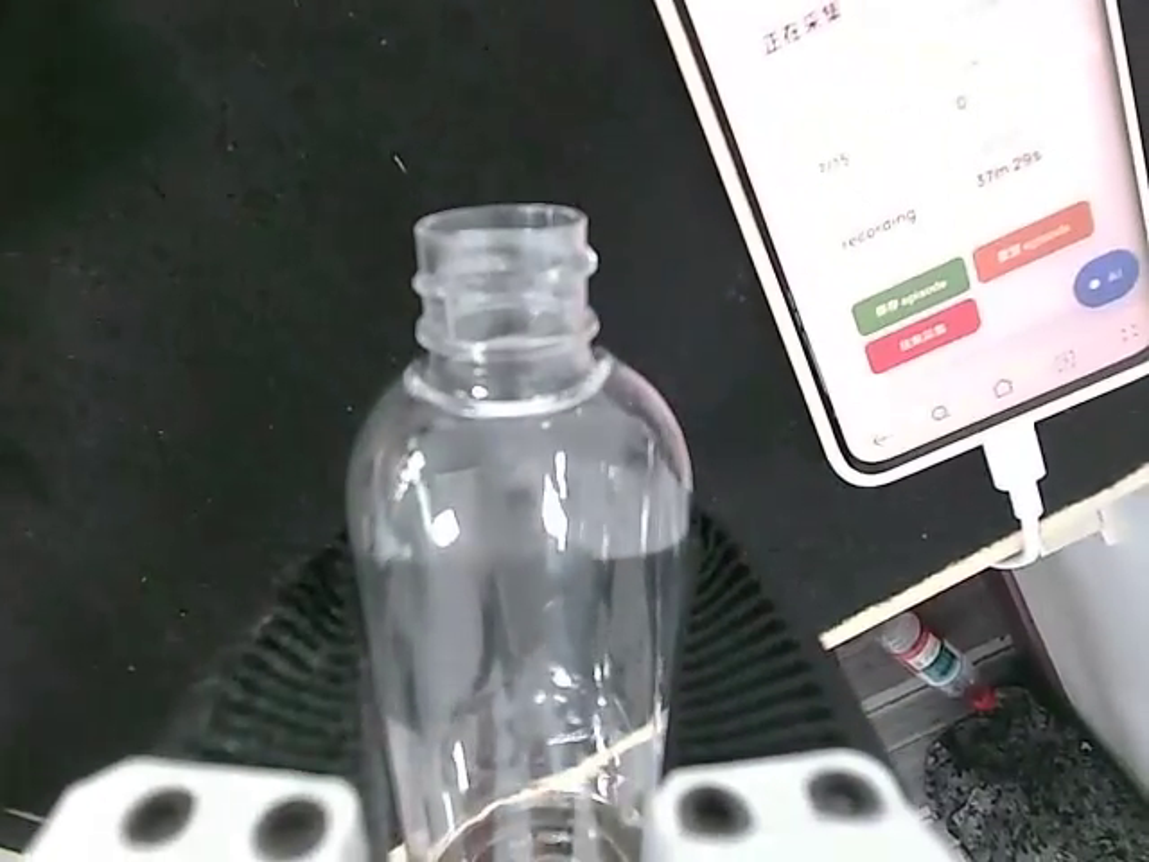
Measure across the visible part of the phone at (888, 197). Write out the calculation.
Actual span ≈ 7.7 cm
Edge pixels: (750, 249), (1133, 106)
Span in the image = √((1133 - 750)² + (249 - 106)²) = 409 px
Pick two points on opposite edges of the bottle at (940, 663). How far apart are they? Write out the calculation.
Actual span ≈ 7.9 cm
Edge pixels: (925, 683), (954, 646)
Span in the image = √((954 - 925)² + (683 - 646)²) = 47 px
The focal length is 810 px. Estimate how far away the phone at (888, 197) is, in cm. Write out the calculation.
Depth = focal length × actual span / span in the image = 810 × 7.7 / 409 = 15.2 cm
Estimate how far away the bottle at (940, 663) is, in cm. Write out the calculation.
Depth = focal length × actual span / span in the image = 810 × 7.9 / 47 = 136.1 cm
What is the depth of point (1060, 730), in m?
1.267
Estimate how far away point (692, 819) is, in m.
0.076
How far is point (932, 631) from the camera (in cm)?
140.3
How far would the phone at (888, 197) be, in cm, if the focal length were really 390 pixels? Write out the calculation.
Depth = focal length × actual span / span in the image = 390 × 7.7 / 409 = 7.3 cm
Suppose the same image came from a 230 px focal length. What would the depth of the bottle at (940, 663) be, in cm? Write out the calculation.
Depth = focal length × actual span / span in the image = 230 × 7.9 / 47 = 38.7 cm
